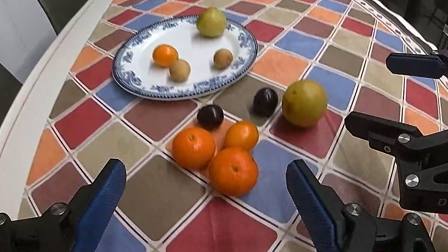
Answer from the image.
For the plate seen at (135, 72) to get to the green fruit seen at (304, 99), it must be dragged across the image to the right.
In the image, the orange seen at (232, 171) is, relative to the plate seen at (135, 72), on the right.
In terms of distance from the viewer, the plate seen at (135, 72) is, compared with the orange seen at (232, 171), farther.
